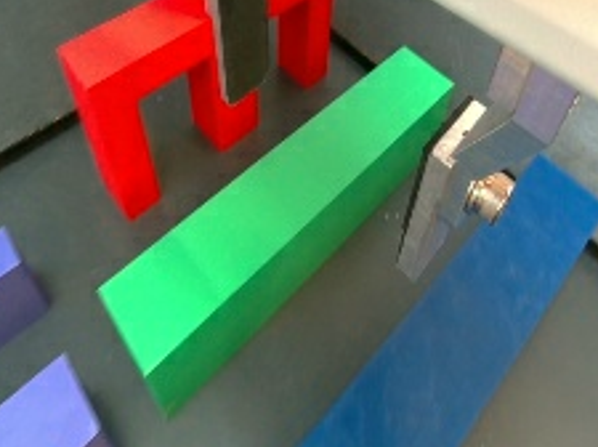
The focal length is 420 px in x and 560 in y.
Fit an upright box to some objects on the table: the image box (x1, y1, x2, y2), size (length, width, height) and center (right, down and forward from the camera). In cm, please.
- green rectangular block: [98, 48, 452, 415]; [19.6, 4.1, 3.7]; [0.3, -0.4, 21.5] cm

